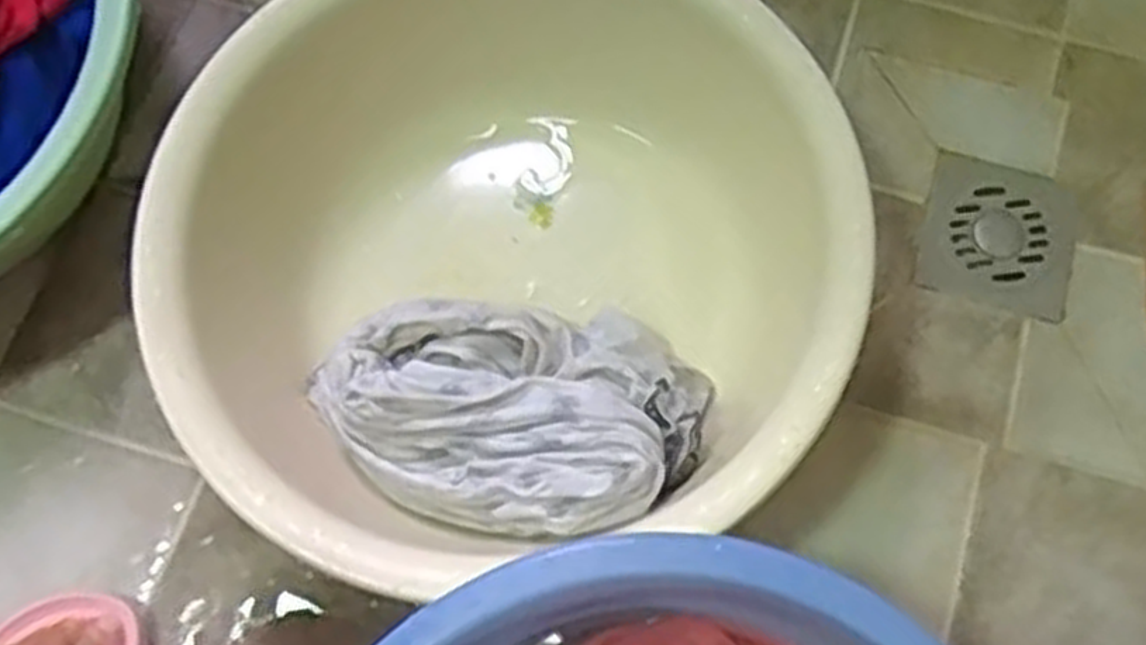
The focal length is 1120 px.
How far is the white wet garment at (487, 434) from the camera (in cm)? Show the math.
Edges: (308, 400), (702, 429)
Real size ≈ 22.6 cm
Apparent size = √((702 − 308)² + (429 − 400)²) = 395 px
Depth = focal length × real size / apparent size = 1120 × 22.6 / 395 = 64.1 cm
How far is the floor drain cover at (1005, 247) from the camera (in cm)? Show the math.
Edges: (921, 220), (1073, 261)
Real size ≈ 10.6 cm
Apparent size = √((1073 − 921)² + (261 − 220)²) = 157 px
Depth = focal length × real size / apparent size = 1120 × 10.6 / 157 = 75.6 cm
